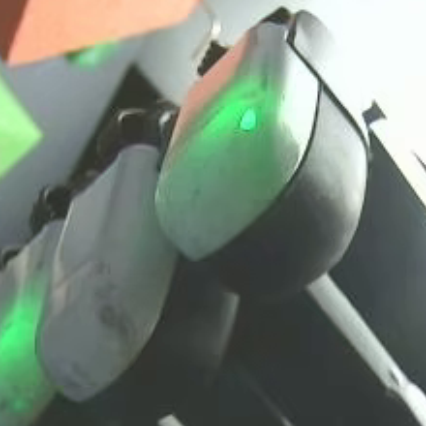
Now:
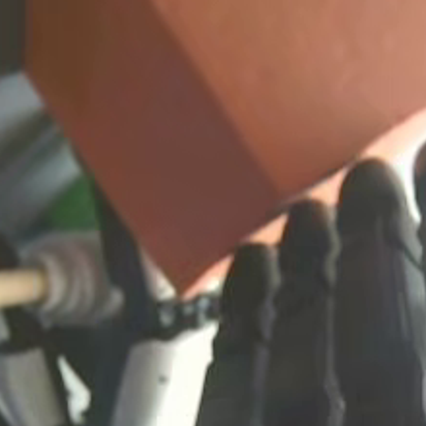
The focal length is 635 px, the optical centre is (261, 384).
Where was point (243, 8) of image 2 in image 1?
out of view
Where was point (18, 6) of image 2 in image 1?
out of view
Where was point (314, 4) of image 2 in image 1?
out of view
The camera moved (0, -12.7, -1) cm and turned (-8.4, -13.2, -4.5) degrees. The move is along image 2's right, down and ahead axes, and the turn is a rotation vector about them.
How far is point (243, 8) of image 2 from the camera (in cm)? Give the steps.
Same point in image 1: out of view, so can't triangulate
Depth by eye ≈ 15.3 cm
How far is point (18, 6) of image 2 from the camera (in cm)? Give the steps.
Same point in image 1: out of view, so can't triangulate
Depth by eye ≈ 19.6 cm
